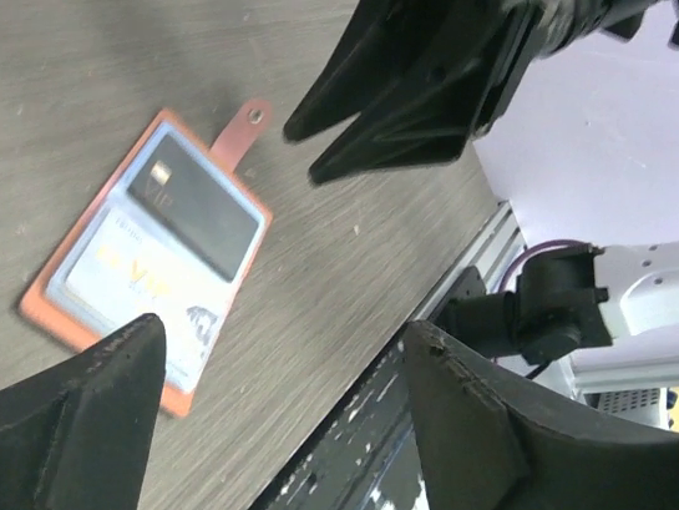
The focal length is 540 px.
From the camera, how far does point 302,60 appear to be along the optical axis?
0.47m

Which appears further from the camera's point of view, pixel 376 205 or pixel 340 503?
pixel 376 205

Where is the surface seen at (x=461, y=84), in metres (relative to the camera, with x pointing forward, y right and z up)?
(0.252, 0.055, 0.078)

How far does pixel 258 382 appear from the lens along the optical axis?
33.9cm

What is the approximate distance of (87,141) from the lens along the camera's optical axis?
0.927ft

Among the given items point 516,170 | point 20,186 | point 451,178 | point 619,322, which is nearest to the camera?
point 20,186

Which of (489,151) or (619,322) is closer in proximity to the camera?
(619,322)

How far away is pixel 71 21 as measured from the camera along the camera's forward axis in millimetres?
292

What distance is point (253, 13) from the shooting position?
430mm

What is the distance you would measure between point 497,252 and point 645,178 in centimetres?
20.1

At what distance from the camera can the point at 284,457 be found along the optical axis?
0.34 meters

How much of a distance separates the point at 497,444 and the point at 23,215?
0.796ft

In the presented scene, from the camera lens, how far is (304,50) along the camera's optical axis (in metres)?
0.48

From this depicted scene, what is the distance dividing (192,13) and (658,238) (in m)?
0.65

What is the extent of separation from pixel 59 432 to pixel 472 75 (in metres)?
0.22

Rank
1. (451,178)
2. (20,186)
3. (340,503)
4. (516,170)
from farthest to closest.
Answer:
(516,170) > (451,178) > (340,503) > (20,186)

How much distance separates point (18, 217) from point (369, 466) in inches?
11.76

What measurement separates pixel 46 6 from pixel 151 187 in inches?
4.44

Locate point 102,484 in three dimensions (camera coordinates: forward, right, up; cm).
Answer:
(9.7, -4.5, -4.3)

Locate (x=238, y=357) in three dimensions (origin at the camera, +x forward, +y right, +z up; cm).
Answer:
(33.1, -6.3, -6.4)

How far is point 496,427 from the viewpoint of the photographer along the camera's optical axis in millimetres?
85

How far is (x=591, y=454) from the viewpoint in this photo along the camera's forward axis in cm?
6.0

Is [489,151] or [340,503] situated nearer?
[340,503]
